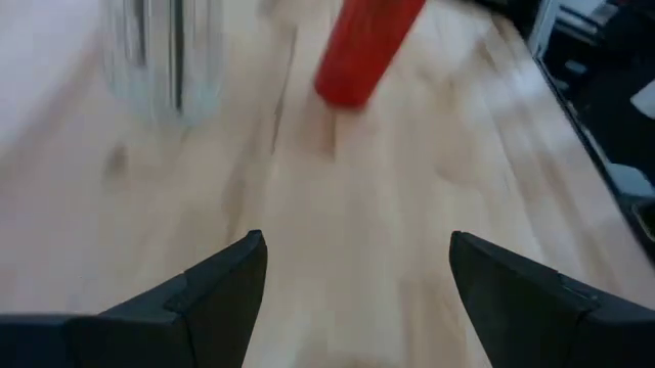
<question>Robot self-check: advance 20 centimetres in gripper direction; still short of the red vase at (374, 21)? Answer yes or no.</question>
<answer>no</answer>
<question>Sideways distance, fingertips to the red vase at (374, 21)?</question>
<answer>right by 0.019 metres</answer>
